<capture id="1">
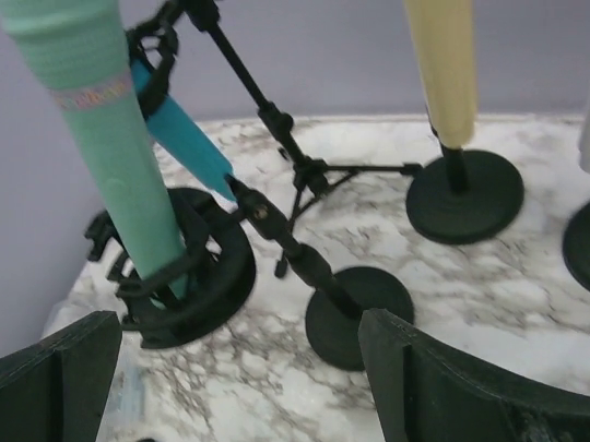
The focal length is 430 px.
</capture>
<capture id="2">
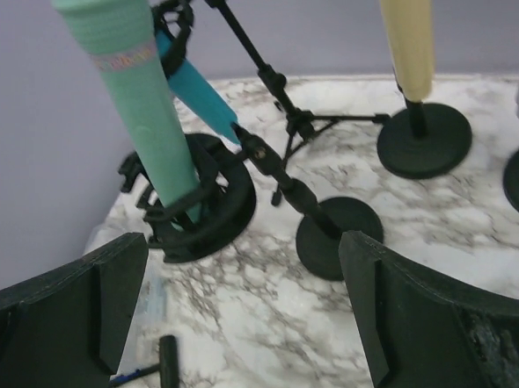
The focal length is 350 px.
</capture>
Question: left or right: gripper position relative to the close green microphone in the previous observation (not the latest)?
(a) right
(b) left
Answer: a

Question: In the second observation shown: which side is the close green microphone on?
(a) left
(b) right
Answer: a

